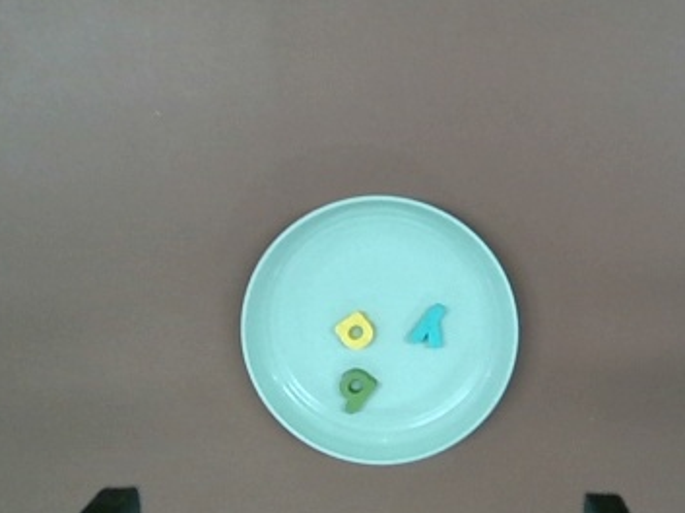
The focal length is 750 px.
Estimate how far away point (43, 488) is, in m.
0.589
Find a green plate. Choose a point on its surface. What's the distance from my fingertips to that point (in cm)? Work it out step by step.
Where the fingertips would meet: at (368, 510), depth: about 16.4 cm
Green plate: at (381, 257), depth: about 54.8 cm
Forward = object depth - fingertip depth = 54.8 - 16.4 = 38.4 cm
Right of the fingertips: about -1.6 cm
Down from the fingertips: about -4.4 cm
Straight-line distance = sqrt(forward^2 + right^2 + down^2) = sqrt(38.4^2 + (-1.6)^2 + (-4.4)^2) = 38.7 cm
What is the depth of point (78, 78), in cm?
53.8
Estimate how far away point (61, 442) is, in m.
0.583
